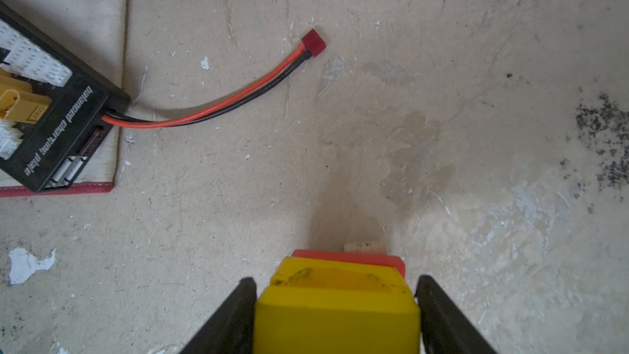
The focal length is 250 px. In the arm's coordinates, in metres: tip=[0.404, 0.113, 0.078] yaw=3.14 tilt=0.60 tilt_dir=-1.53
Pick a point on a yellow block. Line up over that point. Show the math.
Yellow block: at (337, 312)
Where the gripper would land: (332, 292)
Offset right in the image ≈ 0.002 m
Offset up in the image ≈ -0.001 m
Image right, in the arm's axes = (cos(yaw), sin(yaw)) = (cos(3.14), sin(3.14)) = (-1.000, 0.002)
Image up, in the arm's axes = (-sin(yaw), cos(yaw)) = (-0.002, -1.000)
Move = offset right × image right + offset up × image up = 0.002 × (-1.000, 0.002) + (-0.001) × (-0.002, -1.000) = (-0.002, 0.001) m
Goal = tip + move = (0.404, 0.113) + (-0.002, 0.001) = (0.402, 0.114) m
Length of the move = √((-0.002)² + 0.001²) = 0.002 m
Already lined up (within 0.02 m)? 0.002 < 0.02, so yes
